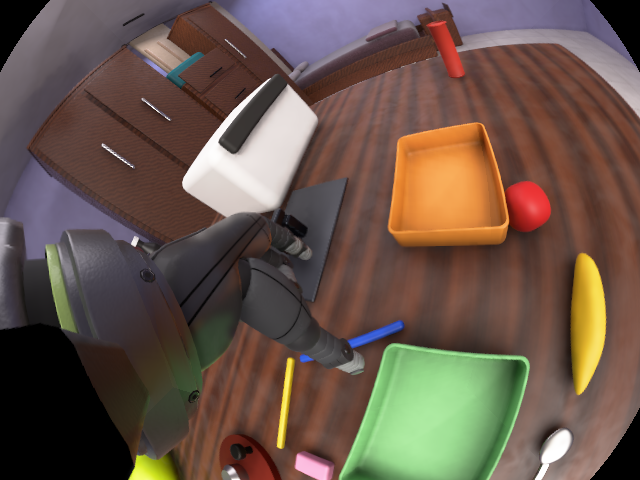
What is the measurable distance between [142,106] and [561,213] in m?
2.100

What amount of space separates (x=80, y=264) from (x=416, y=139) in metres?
0.318

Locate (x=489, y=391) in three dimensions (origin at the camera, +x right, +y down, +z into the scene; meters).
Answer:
(0.138, 0.123, 0.107)

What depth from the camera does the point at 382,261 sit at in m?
0.237

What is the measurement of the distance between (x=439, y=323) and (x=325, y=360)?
129mm

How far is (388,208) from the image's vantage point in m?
0.265

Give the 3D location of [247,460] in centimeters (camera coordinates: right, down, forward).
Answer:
(-10.1, 30.7, 17.9)

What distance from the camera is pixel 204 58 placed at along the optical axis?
136.8 cm

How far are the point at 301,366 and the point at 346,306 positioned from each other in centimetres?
9.4

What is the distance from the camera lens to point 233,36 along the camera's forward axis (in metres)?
1.553

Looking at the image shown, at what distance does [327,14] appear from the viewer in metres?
1.914

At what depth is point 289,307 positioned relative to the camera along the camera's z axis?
79 millimetres

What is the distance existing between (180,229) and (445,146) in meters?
1.656

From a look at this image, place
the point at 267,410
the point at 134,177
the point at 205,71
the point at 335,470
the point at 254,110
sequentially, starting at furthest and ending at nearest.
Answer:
the point at 205,71 > the point at 134,177 > the point at 254,110 > the point at 267,410 > the point at 335,470

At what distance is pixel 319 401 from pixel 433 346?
5.41 inches

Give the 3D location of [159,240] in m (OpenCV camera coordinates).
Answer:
(-1.239, 0.004, 1.366)

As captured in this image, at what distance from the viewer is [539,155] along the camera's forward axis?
0.492 ft

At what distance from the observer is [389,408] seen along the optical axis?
0.497ft

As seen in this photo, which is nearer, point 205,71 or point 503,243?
point 503,243

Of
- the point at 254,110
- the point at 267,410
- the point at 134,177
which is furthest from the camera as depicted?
the point at 134,177

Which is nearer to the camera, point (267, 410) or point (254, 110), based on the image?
point (267, 410)

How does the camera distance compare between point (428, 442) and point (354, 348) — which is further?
point (354, 348)

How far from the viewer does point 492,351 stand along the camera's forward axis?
4.93 inches
